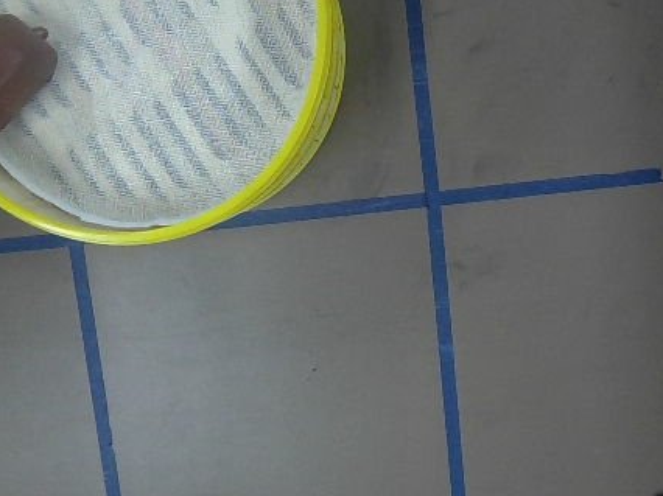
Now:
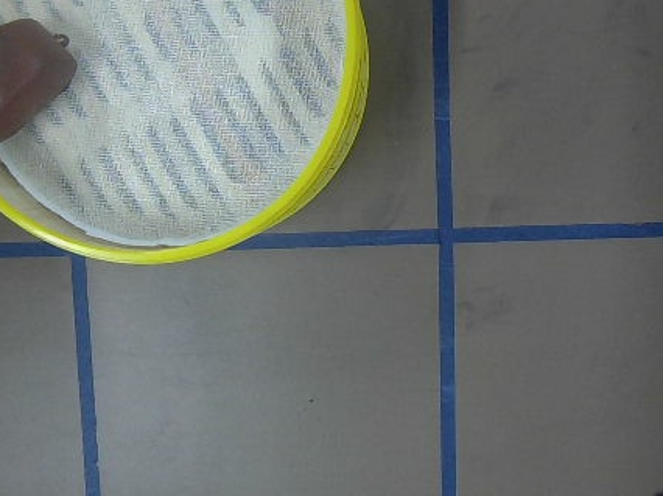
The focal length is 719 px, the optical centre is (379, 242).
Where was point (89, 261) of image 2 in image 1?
[87, 247]
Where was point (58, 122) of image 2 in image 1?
[44, 113]
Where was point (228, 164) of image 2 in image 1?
[213, 142]
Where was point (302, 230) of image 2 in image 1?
[293, 204]
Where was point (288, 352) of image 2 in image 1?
[288, 323]
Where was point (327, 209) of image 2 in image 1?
[315, 181]
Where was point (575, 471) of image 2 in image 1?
[575, 419]
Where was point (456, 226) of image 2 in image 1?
[442, 188]
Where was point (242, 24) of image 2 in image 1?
[215, 3]
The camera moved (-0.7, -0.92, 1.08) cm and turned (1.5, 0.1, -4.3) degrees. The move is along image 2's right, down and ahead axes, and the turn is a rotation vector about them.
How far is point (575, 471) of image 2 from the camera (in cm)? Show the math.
In image 1: (575, 419)
Lens distortion: small
Corrected for the turn = (575, 419) rotated by (-1.5, -0.1, 4.3) degrees = (560, 453)
Parallax in y = 453 − 471 = -18 px
Pixels from centre = 453 − 242 = 211 px
Depth = (focal length × move down − pixels from centre × move ahead) / parallax = (719 × (-0.92) − 211 × 1.08) / (-18) = (-661.48 − 227.88) / (-18) = -889.36 / (-18) = 49.4 cm
